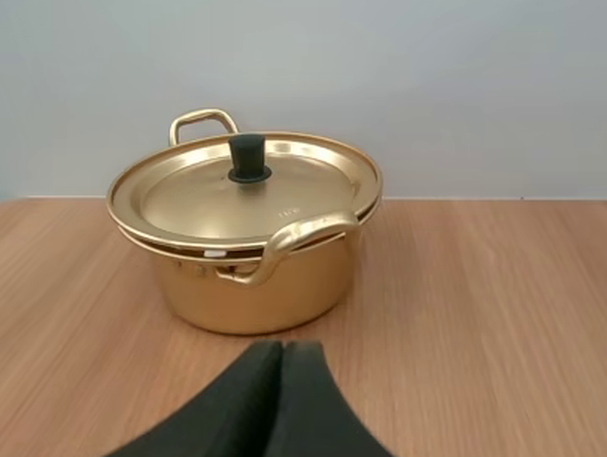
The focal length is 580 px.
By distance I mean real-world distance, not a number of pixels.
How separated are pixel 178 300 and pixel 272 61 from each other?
0.670ft

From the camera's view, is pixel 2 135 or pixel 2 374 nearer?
pixel 2 374

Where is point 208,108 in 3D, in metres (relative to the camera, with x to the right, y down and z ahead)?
(-0.077, -0.098, 0.479)

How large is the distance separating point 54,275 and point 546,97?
394mm

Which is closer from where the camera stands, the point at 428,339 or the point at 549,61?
the point at 428,339

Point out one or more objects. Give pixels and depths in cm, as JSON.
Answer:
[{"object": "small black knob", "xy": [249, 154], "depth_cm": 35.9}, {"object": "pot", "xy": [258, 281], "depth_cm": 31.3}]

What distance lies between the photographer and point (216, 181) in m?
0.367

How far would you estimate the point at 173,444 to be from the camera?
0.074 metres

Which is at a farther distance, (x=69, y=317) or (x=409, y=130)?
(x=409, y=130)

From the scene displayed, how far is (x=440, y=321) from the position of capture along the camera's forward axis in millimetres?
355

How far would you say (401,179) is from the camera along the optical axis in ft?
1.613

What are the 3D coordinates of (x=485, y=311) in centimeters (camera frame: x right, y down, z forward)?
(11.5, 5.2, 36.0)

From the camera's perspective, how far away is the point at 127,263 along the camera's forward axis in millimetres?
439

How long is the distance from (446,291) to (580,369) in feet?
0.324

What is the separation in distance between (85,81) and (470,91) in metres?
0.308

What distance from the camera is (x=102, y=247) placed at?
461 mm

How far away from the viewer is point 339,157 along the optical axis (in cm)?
40.1

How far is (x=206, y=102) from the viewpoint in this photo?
0.477 meters
